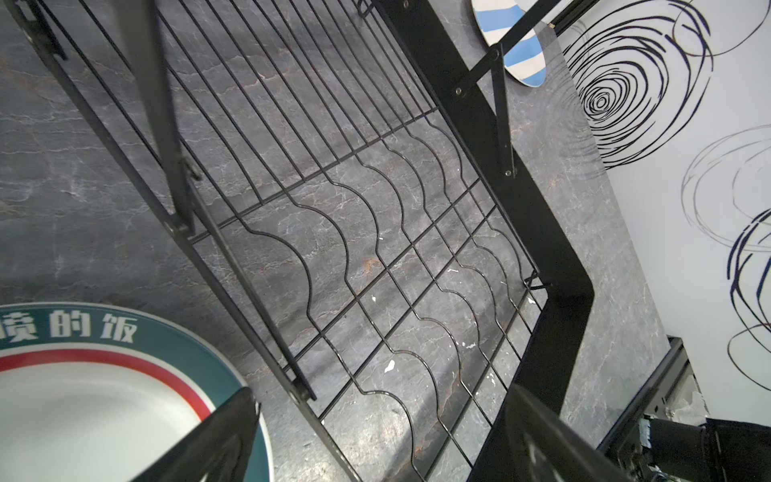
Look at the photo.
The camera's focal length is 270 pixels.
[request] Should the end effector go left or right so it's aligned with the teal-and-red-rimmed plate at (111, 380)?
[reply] Left
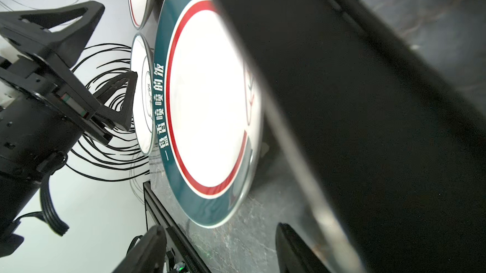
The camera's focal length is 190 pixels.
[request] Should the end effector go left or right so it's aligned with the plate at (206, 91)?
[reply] Left
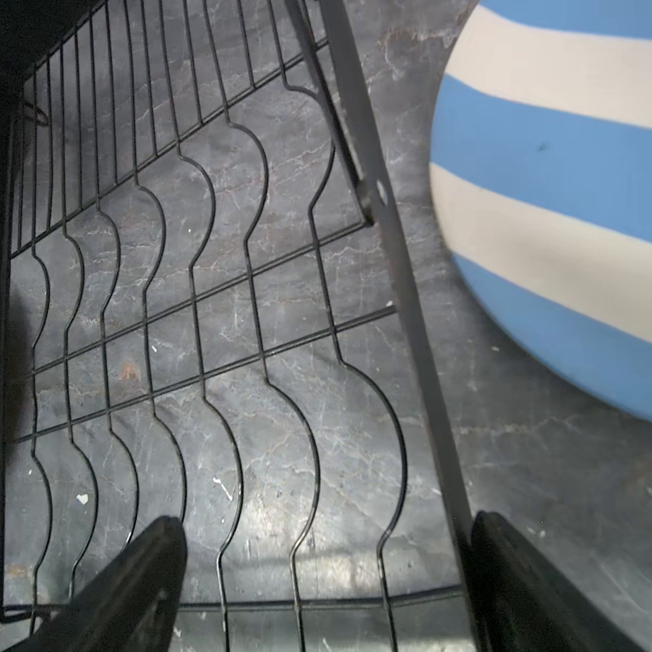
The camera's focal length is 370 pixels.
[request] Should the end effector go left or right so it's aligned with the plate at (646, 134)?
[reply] Right
